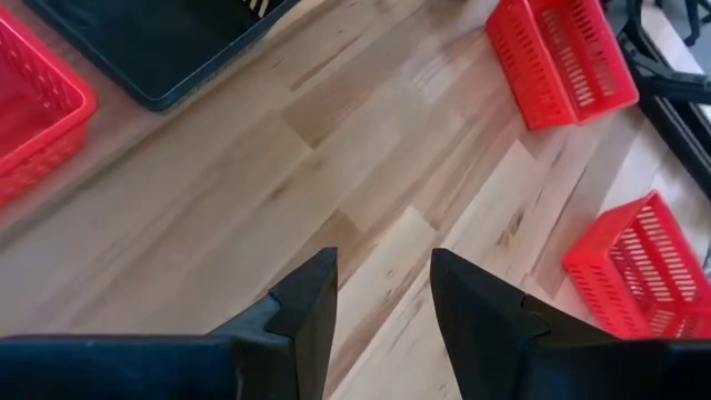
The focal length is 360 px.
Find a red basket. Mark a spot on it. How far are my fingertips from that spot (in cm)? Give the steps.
Where the fingertips would meet: pixel (391, 266), depth ≈ 11.0 cm
Red basket: pixel (581, 62), depth ≈ 41.1 cm
Forward = object depth - fingertip depth = 41.1 - 11.0 = 30.1 cm
Right of the fingertips ≈ 24.8 cm
Down from the fingertips ≈ -18.2 cm
Straight-line distance = √(forward² + right² + down²) = √(30.1² + 24.8² + (-18.2)²) = 43.0 cm
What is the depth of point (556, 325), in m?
0.062
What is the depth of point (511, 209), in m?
0.355
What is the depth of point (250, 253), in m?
0.252
